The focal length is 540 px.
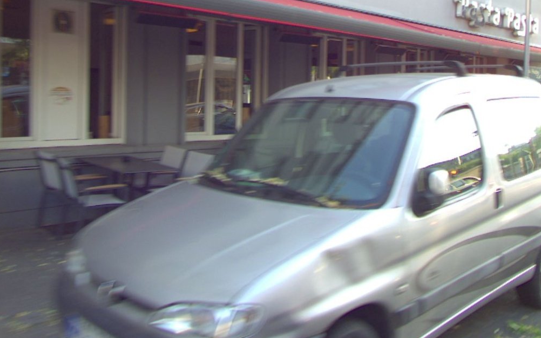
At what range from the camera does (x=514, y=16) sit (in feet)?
45.1

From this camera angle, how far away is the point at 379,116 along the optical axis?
367 centimetres

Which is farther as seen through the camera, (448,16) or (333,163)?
(448,16)

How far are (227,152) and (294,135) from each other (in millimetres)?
562

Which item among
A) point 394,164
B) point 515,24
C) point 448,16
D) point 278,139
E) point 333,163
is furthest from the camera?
point 515,24

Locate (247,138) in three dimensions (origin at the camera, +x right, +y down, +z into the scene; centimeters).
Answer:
(-16, -20, 354)

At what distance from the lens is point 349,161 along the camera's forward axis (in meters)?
4.22

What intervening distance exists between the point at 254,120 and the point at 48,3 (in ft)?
12.3

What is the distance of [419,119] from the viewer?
9.95 feet

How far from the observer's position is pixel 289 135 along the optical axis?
3.20 meters

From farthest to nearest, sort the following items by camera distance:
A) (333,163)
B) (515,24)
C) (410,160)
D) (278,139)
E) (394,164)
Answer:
(515,24) → (394,164) → (333,163) → (410,160) → (278,139)

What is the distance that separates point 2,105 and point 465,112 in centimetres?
509

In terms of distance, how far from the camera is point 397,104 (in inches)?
124

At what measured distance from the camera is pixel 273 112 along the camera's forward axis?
360cm

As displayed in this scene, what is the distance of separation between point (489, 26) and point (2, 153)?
11.7 meters

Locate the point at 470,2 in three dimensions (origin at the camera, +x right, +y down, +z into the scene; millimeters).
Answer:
(4523, -3668, 12226)

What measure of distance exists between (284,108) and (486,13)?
434 inches

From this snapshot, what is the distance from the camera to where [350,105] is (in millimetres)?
3393

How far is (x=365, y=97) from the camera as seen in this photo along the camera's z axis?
10.8 feet

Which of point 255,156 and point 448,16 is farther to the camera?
point 448,16

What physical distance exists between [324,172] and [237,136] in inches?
38.9

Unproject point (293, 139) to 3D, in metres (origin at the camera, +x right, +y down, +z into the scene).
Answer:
(0.13, -0.17, 3.18)
